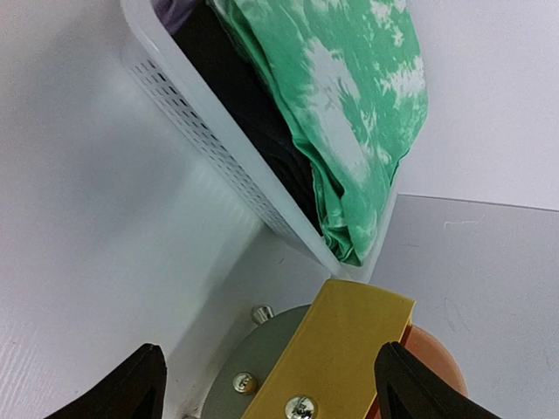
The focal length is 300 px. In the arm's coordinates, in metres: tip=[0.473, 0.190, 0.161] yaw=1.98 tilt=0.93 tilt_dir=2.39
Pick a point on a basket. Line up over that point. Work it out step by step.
Basket: at (201, 113)
Where the gripper would land: (100, 265)
Gap right in the image ≈ 0.021 m
Gap up in the image ≈ 0.091 m
Image right, in the arm's axes = (cos(yaw), sin(yaw)) = (cos(1.98), sin(1.98)) = (-0.398, 0.917)
Image up, in the arm's axes = (-sin(yaw), cos(yaw)) = (-0.917, -0.398)
Move = gap right × image right + gap up × image up = 0.021 × (-0.398, 0.917) + 0.091 × (-0.917, -0.398) = (-0.092, -0.017) m
Goal = tip + move = (0.473, 0.190) + (-0.092, -0.017) = (0.381, 0.173) m
Distance to move = √((-0.092)² + (-0.017)²) = 0.094 m
Lined up already (within 0.02 m)? 0.094 ≥ 0.02, so no
